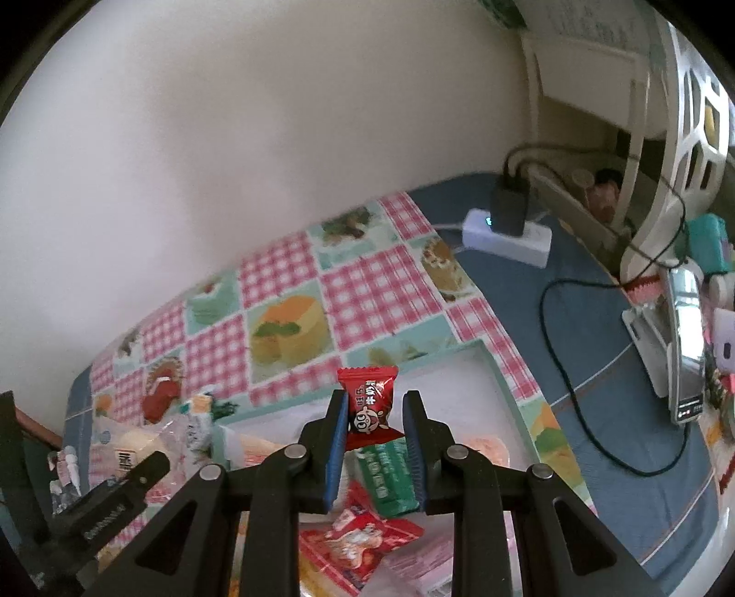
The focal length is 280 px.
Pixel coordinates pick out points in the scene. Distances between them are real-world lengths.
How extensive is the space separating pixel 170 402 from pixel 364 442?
14.70 inches

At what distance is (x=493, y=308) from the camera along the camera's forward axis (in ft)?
0.95

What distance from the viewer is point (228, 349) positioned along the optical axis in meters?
0.35

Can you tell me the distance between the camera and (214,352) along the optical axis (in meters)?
0.36

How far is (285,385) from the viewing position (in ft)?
0.99

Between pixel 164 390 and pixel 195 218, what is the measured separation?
10.71 inches

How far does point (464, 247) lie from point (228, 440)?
37.1cm

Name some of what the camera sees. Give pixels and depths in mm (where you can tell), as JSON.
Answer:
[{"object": "tray", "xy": [464, 362], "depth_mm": 261}, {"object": "white power strip", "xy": [505, 240], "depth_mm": 305}, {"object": "red printed packet", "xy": [358, 542], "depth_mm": 163}, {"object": "green packet", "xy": [385, 472]}, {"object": "small red candy", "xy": [367, 404], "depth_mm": 122}]

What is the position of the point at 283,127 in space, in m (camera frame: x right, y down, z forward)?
(-0.127, -0.278, 0.318)

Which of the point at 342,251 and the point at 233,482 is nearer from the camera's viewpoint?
the point at 233,482

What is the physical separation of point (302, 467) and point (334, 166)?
0.42 meters

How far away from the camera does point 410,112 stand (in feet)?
1.12

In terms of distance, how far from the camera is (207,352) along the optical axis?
0.36m

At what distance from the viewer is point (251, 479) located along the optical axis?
67mm

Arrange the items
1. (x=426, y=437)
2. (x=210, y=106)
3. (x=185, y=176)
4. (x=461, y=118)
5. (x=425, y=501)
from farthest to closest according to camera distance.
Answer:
(x=461, y=118) > (x=185, y=176) > (x=210, y=106) > (x=426, y=437) > (x=425, y=501)

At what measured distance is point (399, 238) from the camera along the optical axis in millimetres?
377

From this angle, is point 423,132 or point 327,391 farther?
point 423,132

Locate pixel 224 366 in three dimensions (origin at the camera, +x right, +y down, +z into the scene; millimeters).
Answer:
(-199, 58, 343)
